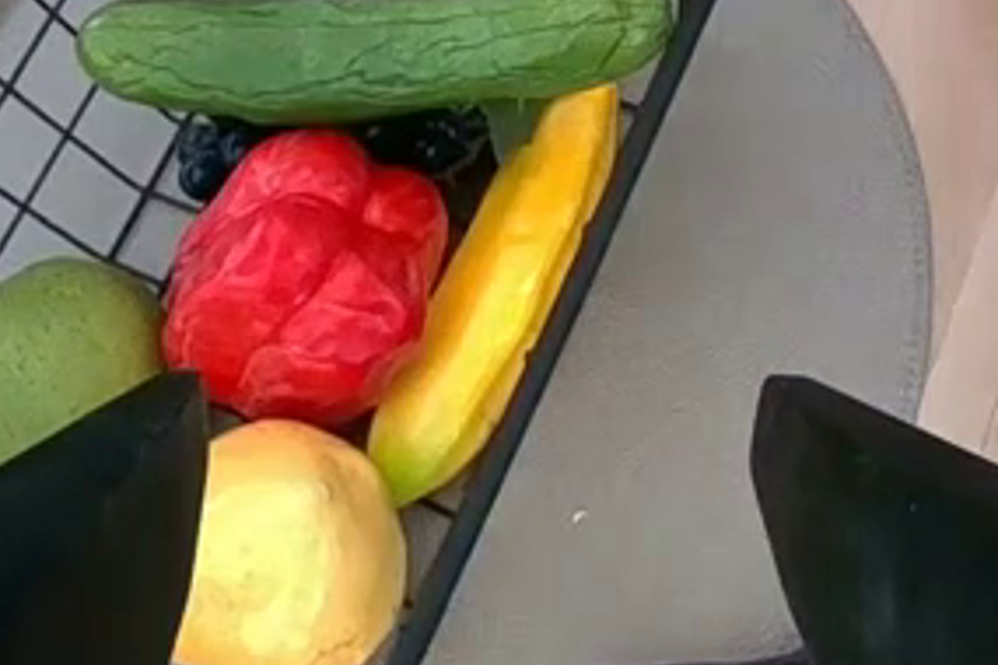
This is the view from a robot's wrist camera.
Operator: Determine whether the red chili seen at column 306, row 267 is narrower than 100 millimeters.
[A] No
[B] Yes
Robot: B
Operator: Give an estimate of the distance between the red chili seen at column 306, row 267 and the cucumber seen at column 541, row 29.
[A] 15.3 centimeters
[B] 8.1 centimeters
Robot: B
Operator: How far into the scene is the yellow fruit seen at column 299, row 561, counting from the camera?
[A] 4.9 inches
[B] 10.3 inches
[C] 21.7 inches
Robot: B
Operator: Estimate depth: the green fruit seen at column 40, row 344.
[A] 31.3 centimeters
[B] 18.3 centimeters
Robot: A
